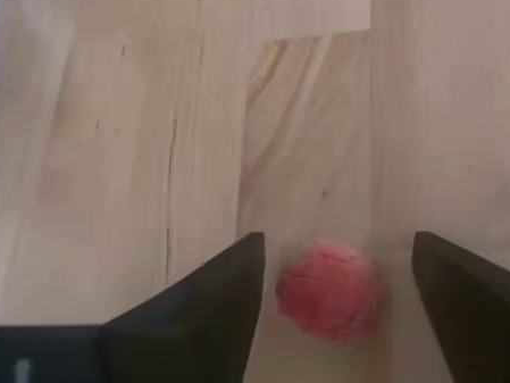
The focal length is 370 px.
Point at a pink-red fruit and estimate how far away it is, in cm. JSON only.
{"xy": [331, 290], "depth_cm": 9.4}
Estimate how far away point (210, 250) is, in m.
0.116
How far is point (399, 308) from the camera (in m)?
0.097
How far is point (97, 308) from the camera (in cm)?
12.2
